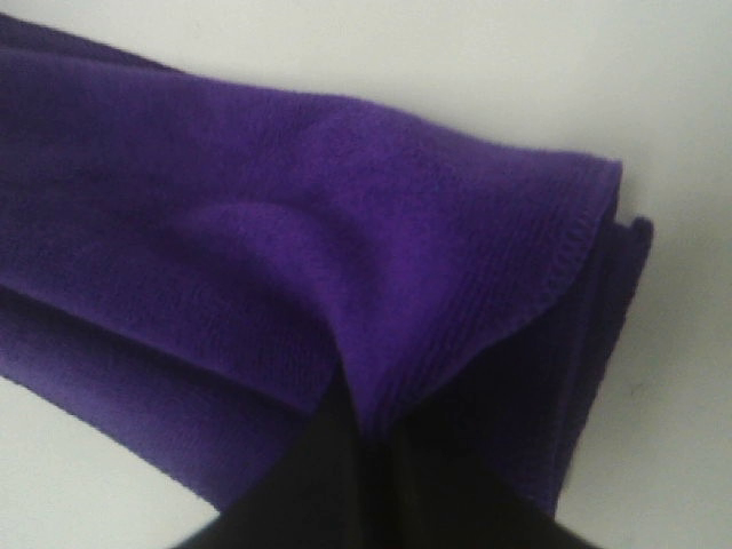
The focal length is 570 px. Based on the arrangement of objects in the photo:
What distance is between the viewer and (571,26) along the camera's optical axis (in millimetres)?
172

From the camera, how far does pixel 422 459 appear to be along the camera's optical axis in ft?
0.263

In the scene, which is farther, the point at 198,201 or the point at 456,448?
the point at 198,201

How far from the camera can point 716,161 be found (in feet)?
0.522

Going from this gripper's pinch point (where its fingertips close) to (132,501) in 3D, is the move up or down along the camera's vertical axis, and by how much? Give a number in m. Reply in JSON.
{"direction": "down", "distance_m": 0.049}

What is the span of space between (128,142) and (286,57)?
59 mm

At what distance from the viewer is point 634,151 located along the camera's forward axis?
164 mm

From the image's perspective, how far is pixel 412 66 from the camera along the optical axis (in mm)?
180

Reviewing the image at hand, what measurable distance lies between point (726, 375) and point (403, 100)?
11.9 centimetres

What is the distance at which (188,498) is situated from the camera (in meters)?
0.184

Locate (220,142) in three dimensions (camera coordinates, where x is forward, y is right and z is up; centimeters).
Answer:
(18.0, -4.6, 3.5)

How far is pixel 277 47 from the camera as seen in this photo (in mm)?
189

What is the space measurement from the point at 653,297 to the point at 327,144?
0.101 meters

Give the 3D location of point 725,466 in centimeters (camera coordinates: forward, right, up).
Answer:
(15.2, 9.4, -5.6)

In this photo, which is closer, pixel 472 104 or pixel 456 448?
pixel 456 448

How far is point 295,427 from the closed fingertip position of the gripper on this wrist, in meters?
0.040

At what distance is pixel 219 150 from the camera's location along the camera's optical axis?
0.589ft

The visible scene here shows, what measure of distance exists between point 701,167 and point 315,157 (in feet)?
0.354

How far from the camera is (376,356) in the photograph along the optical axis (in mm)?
110

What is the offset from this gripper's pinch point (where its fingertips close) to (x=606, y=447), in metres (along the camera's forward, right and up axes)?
(0.037, 0.065, -0.021)

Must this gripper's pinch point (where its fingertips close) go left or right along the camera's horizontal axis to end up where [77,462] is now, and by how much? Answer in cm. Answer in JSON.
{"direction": "left", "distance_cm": 9.6}

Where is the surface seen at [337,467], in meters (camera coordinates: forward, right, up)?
(0.078, -0.004, -0.029)

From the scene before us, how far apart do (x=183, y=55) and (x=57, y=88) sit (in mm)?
44

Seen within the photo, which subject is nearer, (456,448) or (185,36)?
(456,448)

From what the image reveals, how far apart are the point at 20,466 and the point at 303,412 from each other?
4.48 inches
